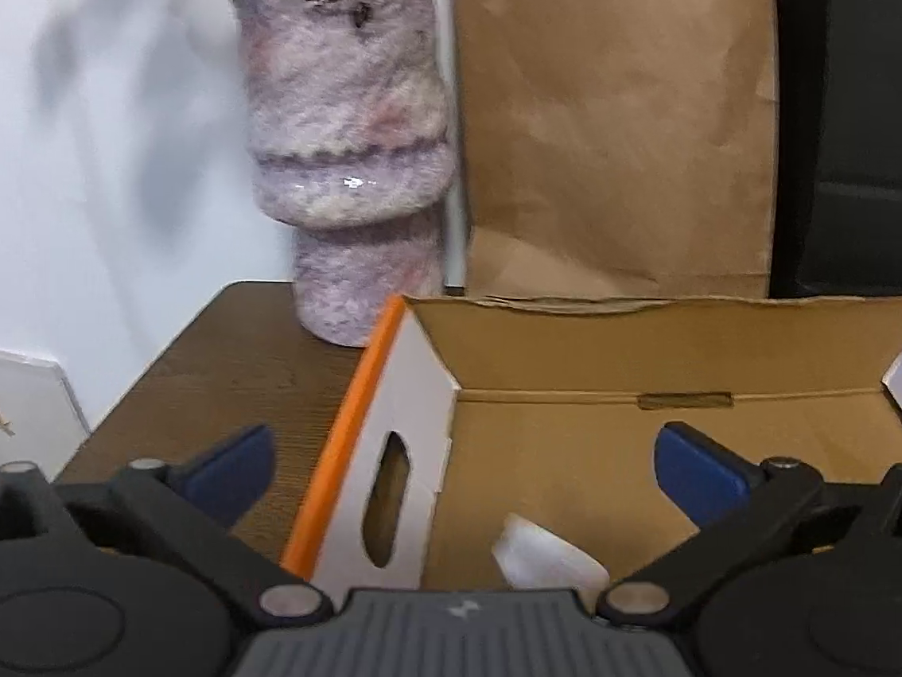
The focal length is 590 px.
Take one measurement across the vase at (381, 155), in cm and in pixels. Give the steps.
Physical size ≈ 12.0 cm
Endpoints: (255, 169), (451, 148)
Size in the image = √((451 - 255)² + (169 - 148)²) = 197 px
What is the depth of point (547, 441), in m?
0.30
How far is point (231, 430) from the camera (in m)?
0.32
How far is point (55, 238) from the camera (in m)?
0.54
